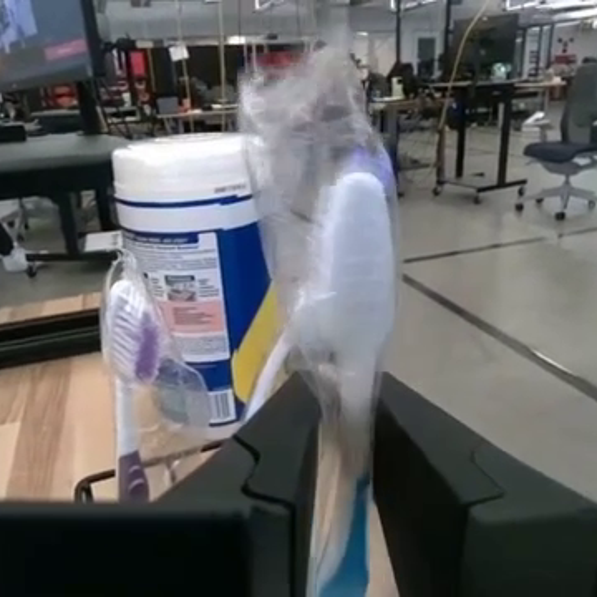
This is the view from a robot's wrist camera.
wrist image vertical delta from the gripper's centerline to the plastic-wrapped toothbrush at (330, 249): up 1.3 inches
